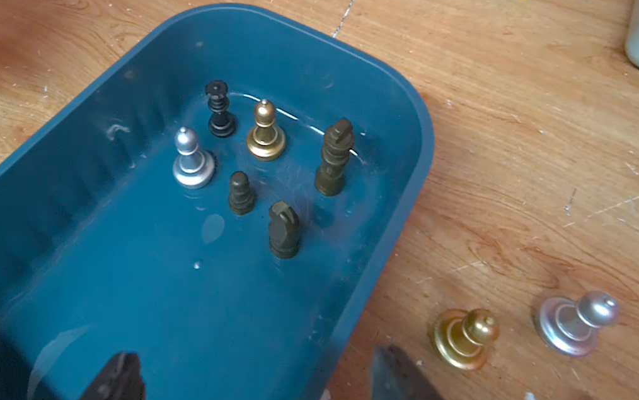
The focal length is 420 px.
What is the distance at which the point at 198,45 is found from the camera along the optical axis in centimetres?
25.2

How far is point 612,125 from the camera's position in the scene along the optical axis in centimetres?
30.6

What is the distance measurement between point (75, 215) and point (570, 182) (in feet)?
0.97

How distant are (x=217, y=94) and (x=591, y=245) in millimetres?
223

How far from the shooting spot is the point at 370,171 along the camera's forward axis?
0.27 m

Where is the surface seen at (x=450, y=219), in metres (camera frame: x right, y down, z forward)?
(0.074, 0.008, 0.265)

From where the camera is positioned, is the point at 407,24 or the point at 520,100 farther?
the point at 407,24

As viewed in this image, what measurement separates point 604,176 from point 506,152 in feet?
0.18

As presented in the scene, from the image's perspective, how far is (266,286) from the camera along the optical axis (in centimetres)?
23.4

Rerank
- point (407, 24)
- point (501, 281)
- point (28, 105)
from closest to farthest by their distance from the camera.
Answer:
1. point (501, 281)
2. point (28, 105)
3. point (407, 24)

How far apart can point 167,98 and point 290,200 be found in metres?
0.10

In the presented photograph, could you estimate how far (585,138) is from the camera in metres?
0.30

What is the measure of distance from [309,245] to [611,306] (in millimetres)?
134

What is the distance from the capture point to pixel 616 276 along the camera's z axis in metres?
0.26

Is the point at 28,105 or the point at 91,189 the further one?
the point at 28,105

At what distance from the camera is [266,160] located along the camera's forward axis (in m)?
0.27

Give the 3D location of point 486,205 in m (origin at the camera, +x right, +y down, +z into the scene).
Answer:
(0.096, 0.000, 0.271)

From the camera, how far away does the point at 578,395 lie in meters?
0.23

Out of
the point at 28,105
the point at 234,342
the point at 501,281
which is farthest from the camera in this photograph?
the point at 28,105

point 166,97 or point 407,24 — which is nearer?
point 166,97

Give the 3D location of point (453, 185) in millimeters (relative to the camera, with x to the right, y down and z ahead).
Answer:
(79, -11, 275)

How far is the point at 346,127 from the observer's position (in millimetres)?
221

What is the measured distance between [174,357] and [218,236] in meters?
0.06
